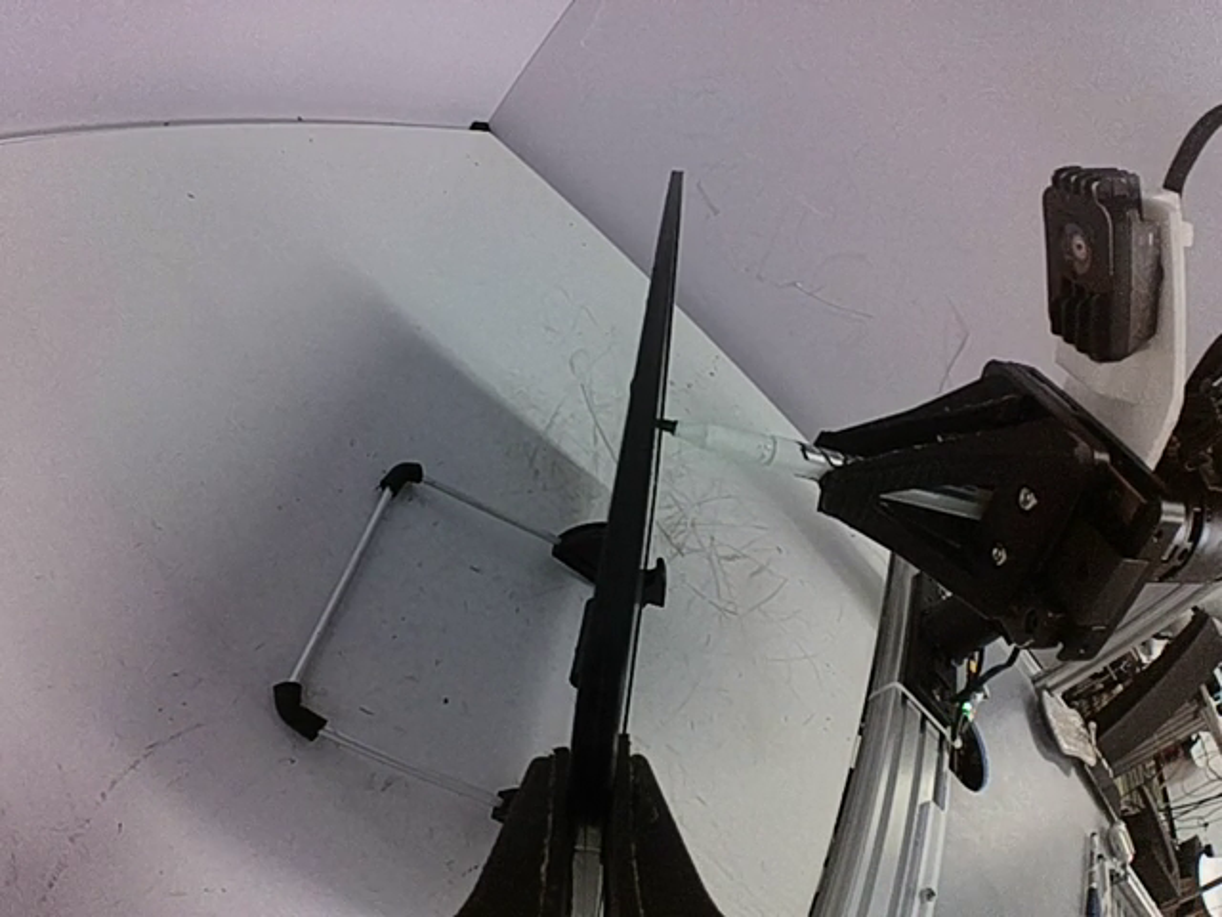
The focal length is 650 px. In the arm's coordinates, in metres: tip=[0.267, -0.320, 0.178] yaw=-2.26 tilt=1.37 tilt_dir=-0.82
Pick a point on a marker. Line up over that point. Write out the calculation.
Marker: at (804, 459)
Where the gripper would land: (325, 894)
Error right in the picture ≈ 0.061 m
Error up in the picture ≈ 0.100 m
Picture right, in the arm's axes = (cos(yaw), sin(yaw)) = (cos(-2.26), sin(-2.26)) = (-0.636, -0.772)
Picture up, in the arm's axes = (-sin(yaw), cos(yaw)) = (0.772, -0.636)
Move = error right * picture right + error up * picture up = 0.061 * (-0.636, -0.772) + 0.100 * (0.772, -0.636) = (0.038, -0.111) m
Target = tip + move = (0.267, -0.320) + (0.038, -0.111) = (0.305, -0.431) m
Length of the move = sqrt(0.038^2 + (-0.111)^2) = 0.117 m
Lined up already (within 0.02 m)? 0.117 >= 0.02, so no
